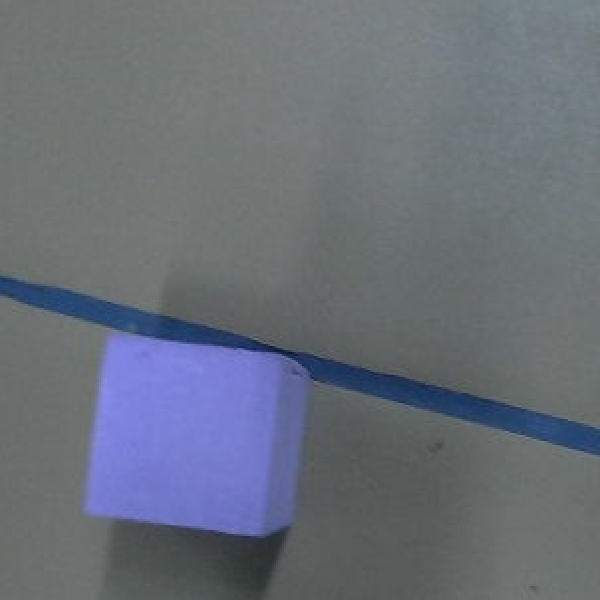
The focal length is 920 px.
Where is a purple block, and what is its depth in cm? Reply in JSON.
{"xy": [201, 424], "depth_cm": 30.0}
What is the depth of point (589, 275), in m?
0.358
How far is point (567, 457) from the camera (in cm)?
35.2
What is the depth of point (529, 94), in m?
0.365
